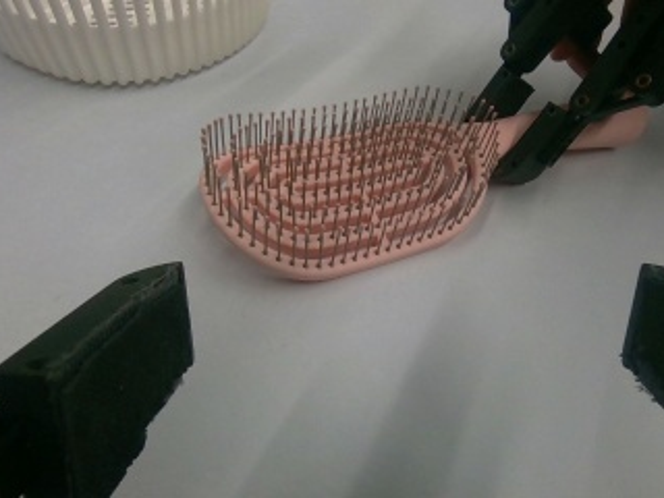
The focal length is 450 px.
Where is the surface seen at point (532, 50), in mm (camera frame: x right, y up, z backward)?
(92, 91, -198)

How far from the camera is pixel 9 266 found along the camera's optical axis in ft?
0.538

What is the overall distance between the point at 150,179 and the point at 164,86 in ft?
0.215

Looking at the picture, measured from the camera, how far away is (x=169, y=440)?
0.134 m

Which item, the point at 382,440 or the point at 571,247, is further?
the point at 571,247

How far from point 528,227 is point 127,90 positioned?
0.666ft

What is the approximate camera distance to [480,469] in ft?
0.447

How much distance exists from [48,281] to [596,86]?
0.704 feet

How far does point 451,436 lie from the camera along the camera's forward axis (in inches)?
5.58

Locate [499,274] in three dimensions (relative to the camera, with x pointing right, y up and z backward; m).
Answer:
(0.070, -0.011, -0.183)

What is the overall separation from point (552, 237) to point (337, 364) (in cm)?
11.8

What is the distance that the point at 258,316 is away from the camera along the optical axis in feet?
0.529

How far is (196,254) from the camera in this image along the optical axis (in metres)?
0.174

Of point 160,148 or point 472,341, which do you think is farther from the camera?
point 160,148

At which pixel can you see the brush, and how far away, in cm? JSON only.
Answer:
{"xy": [343, 191], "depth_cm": 18.6}

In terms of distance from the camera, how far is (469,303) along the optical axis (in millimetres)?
173

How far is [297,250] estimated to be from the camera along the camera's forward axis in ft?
0.547

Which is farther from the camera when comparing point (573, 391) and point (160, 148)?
point (160, 148)
